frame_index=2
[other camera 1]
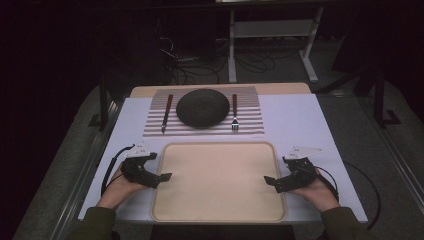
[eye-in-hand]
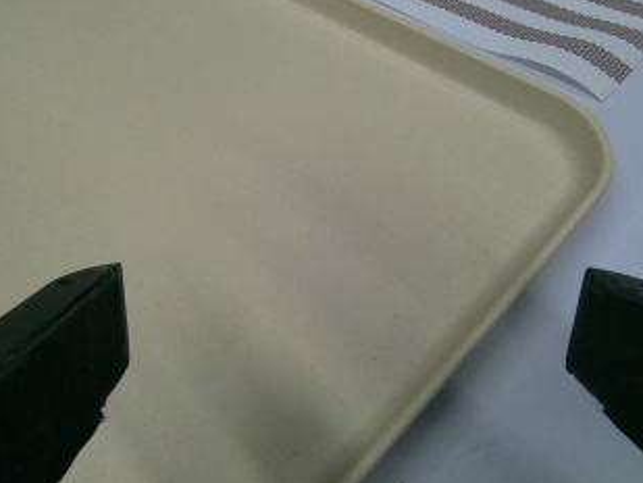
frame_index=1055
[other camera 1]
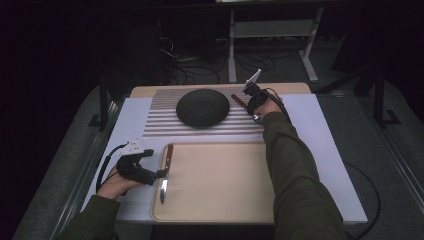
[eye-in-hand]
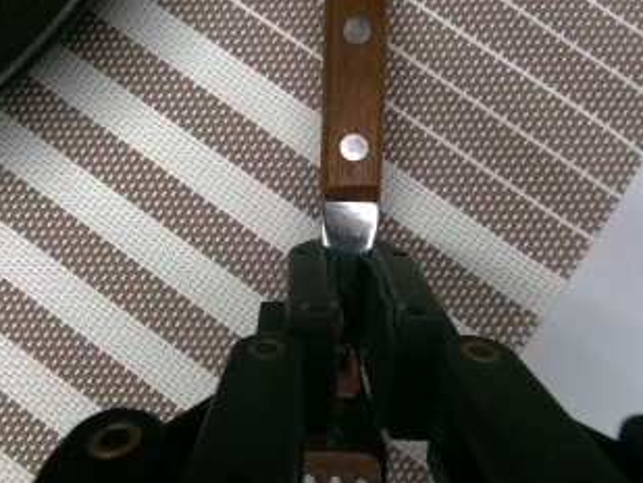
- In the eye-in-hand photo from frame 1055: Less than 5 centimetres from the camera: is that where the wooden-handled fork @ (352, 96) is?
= No.
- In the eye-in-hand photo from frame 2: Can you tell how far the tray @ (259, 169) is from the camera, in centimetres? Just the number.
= 17.0
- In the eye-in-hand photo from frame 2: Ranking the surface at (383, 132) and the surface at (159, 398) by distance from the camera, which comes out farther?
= surface at (383, 132)
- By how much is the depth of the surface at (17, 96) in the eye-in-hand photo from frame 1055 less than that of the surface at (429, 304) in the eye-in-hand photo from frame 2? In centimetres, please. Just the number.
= 2.5
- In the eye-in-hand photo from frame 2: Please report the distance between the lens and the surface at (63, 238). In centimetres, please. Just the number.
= 15.9
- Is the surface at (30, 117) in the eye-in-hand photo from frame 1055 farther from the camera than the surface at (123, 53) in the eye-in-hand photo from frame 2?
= No.
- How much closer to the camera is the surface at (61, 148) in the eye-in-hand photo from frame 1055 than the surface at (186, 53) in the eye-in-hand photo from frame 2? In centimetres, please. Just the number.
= 9.6
